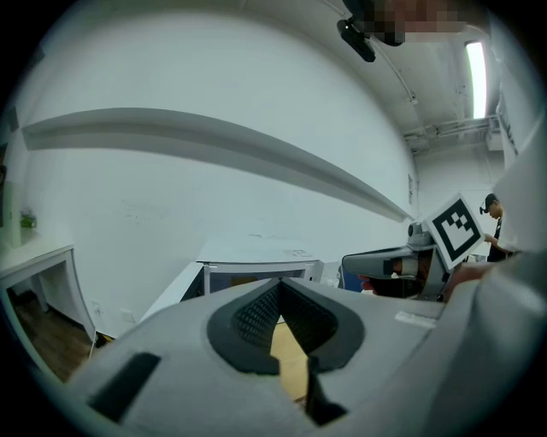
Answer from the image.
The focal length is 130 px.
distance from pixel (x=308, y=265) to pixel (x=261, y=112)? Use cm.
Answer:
71.9
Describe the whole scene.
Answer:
A wide fisheye view shows a gripper with dark, textured fingertips in a room with plain white walls. A white, box-like appliance sits ahead, with a white table off to the left. On the right are another gripper-like device with a black-and-white marker and a person in a dark cap in the background.
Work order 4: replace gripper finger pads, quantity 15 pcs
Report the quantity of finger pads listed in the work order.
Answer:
The work order lists 15 pcs of gripper finger pads.
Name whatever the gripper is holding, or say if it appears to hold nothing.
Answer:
Nothing, as far as can be seen
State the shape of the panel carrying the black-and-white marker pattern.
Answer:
The panel is square.
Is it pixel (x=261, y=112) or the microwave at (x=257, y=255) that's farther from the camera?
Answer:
pixel (x=261, y=112)
